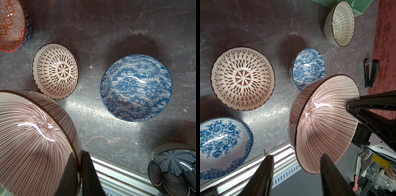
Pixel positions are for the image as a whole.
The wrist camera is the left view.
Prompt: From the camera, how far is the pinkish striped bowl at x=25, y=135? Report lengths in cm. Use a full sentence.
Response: Measured from the camera, the pinkish striped bowl at x=25, y=135 is 13.0 cm away.

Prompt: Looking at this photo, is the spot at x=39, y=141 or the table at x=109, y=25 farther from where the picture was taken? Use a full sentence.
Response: Between the spot at x=39, y=141 and the table at x=109, y=25, the one lying at greater depth is the table at x=109, y=25.

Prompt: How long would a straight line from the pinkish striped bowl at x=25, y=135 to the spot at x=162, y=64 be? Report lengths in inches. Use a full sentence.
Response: As the crow flies, the pinkish striped bowl at x=25, y=135 to the spot at x=162, y=64 is 9.0 in.

